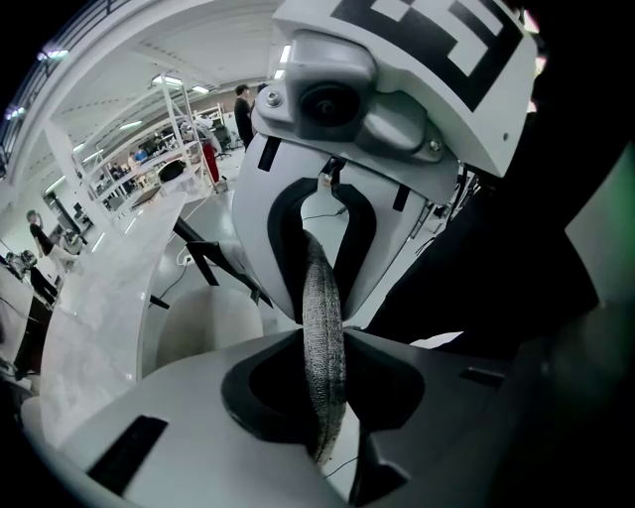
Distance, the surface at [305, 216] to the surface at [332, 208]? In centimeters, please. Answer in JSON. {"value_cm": 32.2}
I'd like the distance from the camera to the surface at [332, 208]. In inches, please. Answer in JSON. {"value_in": 60.2}
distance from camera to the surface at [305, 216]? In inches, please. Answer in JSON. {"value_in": 56.1}
